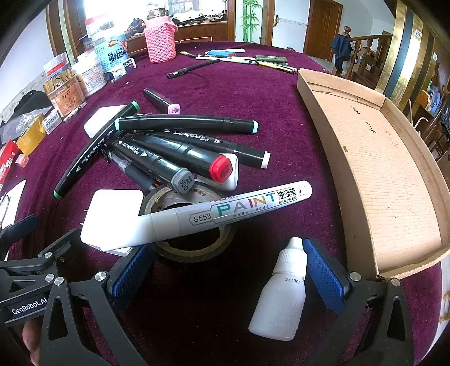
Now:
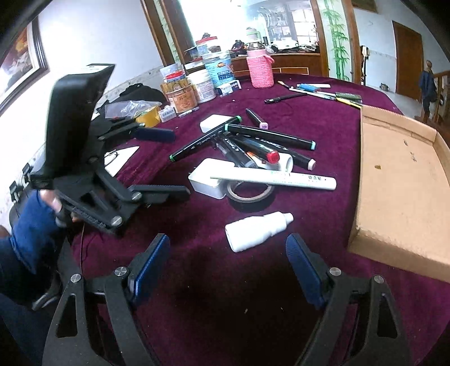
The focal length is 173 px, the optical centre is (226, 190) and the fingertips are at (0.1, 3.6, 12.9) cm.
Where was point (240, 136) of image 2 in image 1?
[140, 134]
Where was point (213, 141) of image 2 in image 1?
[104, 150]
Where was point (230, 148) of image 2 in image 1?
[131, 156]
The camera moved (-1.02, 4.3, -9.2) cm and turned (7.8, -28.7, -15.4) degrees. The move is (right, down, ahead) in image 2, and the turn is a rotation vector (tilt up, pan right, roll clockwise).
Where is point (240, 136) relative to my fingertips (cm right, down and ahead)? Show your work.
Same point in image 1: (140, 134)
Lens distortion: too large to triangulate
Estimated depth: about 26.2 cm
Right of the camera: about 2.3 cm
Down from the camera: about -8.4 cm
From the fingertips = (right, down, depth) - fingertips = (2.3, -8.4, 26.2) - (0.1, 3.6, 12.9) = (2.2, -12.0, 13.3) cm
Between the fingers? no
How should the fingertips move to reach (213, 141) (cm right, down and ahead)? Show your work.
Same point in image 1: (104, 150)
Lens distortion: too large to triangulate
Estimated depth: about 29.2 cm
Right of the camera = (x - centre x) * depth / focal length = (213 - 226) * 29.2 / 173 = -2.2 cm
Down from the camera = (y - centre y) * depth / focal length = (141 - 190) * 29.2 / 173 = -8.3 cm
From the fingertips = (right, down, depth) - fingertips = (-2.2, -8.3, 29.2) - (0.1, 3.6, 12.9) = (-2.3, -11.9, 16.3) cm
Between the fingers? no
